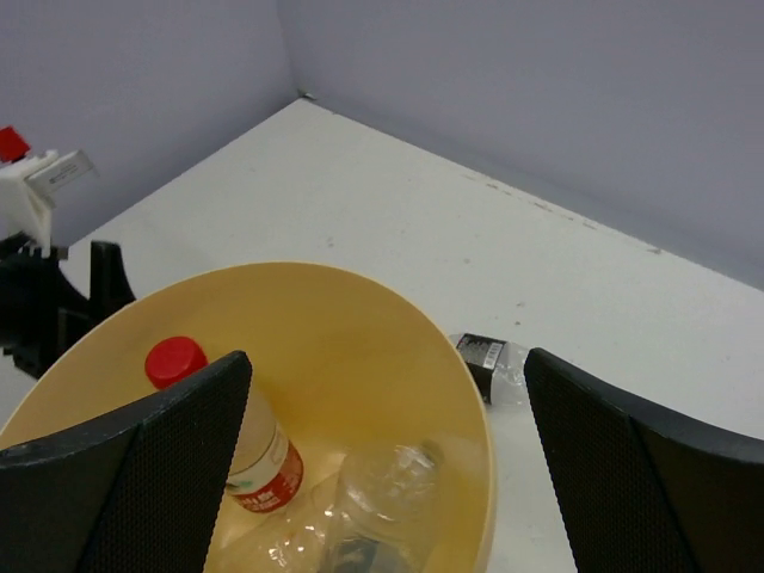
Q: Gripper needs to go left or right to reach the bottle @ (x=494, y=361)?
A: right
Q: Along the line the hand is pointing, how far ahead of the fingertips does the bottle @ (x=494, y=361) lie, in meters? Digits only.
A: 0.150
